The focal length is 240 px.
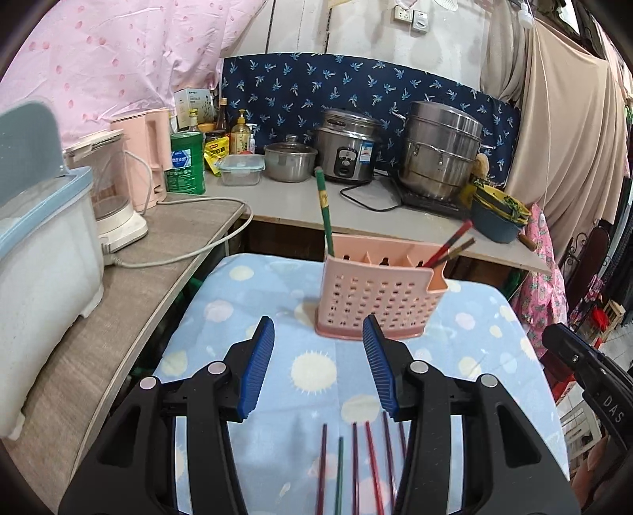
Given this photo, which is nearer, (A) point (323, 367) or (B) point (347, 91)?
(A) point (323, 367)

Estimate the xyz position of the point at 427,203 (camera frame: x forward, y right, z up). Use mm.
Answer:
(740, 369, 177)

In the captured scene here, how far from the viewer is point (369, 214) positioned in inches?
26.38

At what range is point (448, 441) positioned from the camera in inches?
1.65

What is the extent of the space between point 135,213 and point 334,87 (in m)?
0.91

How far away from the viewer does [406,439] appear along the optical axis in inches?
8.92

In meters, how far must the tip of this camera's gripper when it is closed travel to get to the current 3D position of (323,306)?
0.21

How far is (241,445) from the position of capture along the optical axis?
20.8cm

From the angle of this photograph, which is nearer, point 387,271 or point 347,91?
point 387,271

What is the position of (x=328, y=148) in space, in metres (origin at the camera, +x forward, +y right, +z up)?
(0.783, 0.040, 0.375)

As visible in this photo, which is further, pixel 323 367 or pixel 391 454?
pixel 323 367

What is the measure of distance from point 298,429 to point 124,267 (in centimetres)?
37.4

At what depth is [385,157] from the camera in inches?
41.88

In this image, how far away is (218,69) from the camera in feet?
2.65

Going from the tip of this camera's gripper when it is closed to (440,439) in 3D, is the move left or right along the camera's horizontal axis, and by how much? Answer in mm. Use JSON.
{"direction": "right", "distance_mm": 32}

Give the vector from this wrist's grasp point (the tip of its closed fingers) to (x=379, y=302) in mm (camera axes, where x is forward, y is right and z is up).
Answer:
(185, 84, -27)

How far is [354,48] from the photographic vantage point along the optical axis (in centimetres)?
82.3

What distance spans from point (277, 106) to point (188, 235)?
836 millimetres

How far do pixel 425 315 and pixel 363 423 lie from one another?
0.621 feet

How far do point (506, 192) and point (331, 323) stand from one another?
1108 mm

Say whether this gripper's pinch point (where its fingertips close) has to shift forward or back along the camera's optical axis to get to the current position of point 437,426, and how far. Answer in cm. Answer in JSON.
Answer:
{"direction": "back", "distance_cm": 8.3}

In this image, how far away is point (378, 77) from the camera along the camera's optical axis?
81.1 cm

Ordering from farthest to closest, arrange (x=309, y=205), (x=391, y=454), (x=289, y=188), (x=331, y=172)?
(x=331, y=172), (x=289, y=188), (x=309, y=205), (x=391, y=454)

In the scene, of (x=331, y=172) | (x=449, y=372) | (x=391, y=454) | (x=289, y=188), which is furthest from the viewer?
(x=331, y=172)

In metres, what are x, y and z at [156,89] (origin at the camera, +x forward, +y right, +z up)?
(0.523, -0.531, 0.549)

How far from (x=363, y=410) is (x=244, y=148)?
956 mm

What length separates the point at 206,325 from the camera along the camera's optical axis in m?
0.34
